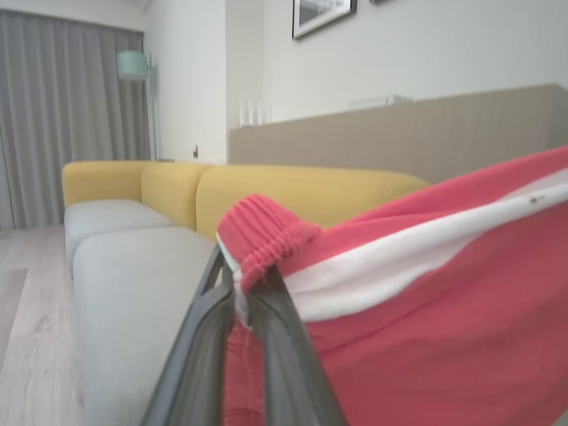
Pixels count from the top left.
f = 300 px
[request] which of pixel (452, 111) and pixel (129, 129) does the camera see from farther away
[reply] pixel (129, 129)
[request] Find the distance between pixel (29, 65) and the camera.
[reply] approx. 2.53 m
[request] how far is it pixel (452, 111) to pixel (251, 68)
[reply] approx. 1.37 m
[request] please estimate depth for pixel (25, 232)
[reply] approx. 2.42 m
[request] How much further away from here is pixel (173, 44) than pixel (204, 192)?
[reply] approx. 0.95 m
